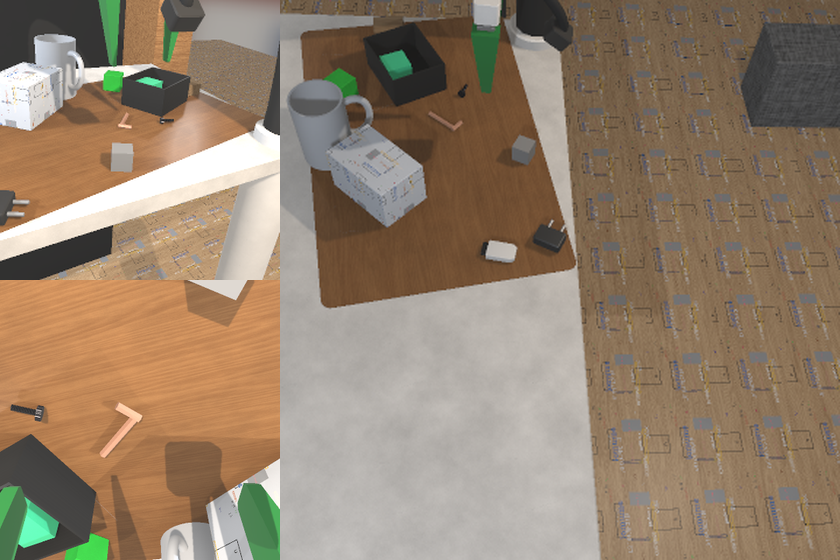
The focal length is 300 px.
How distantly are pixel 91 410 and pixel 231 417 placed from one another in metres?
0.11

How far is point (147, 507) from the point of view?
302 millimetres

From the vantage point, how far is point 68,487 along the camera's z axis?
0.26m

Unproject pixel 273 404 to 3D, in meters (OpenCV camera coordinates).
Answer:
(0.098, -0.012, 0.225)

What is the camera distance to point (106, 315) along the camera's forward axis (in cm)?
18.6

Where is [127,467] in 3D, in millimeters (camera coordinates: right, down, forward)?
(-12, 42, 267)

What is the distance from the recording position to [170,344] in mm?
197

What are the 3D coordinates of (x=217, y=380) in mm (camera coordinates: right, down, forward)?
(54, -28, 214)

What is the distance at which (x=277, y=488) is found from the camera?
0.802 ft

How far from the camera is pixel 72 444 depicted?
0.825 ft

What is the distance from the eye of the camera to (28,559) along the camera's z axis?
0.27 metres

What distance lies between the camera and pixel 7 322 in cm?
18.8

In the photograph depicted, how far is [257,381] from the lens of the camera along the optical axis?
0.701 feet

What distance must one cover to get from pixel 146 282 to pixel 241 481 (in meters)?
0.19
